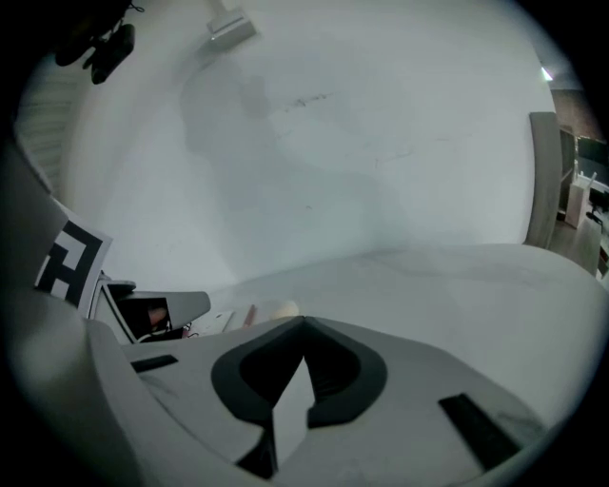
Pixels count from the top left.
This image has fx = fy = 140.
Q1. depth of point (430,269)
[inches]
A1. About 7.3 inches

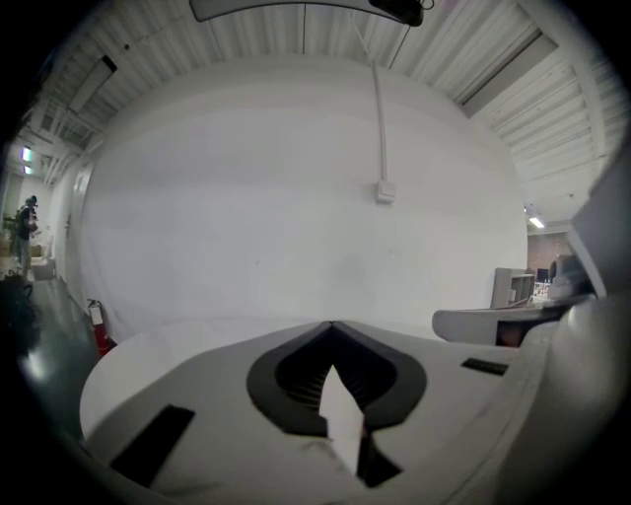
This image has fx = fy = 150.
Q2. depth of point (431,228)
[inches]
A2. About 26.1 inches

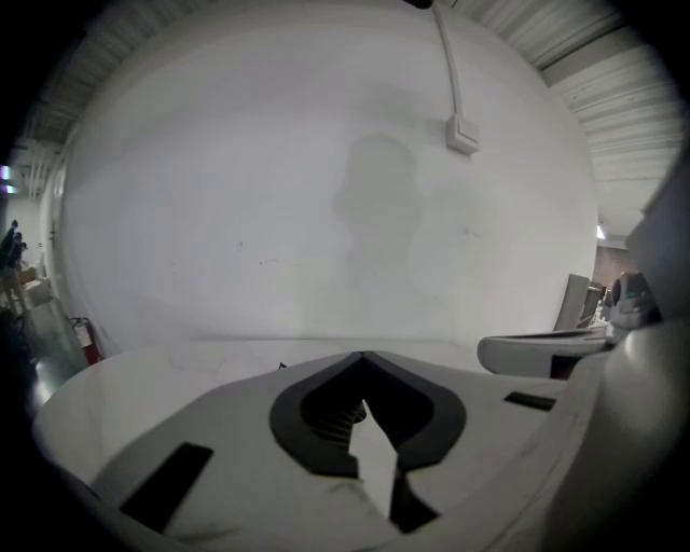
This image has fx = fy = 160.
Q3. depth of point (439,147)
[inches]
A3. About 12.9 inches

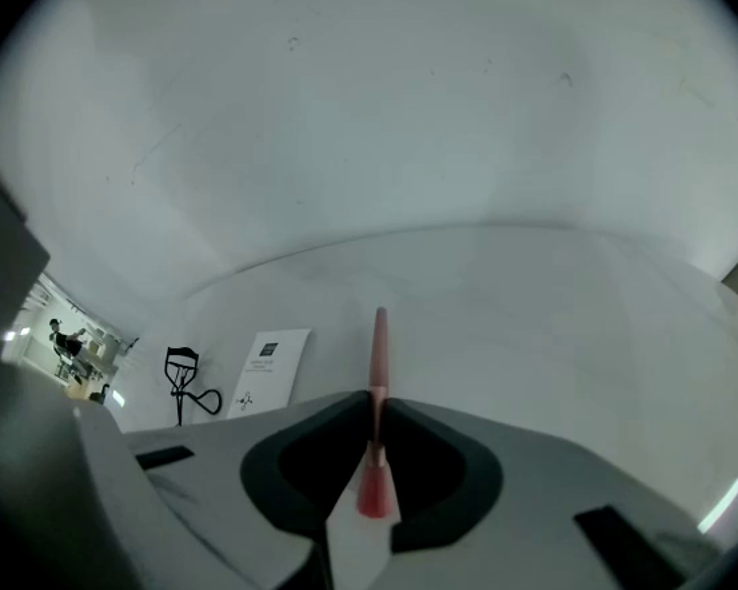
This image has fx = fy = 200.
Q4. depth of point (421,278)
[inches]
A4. About 5.9 inches

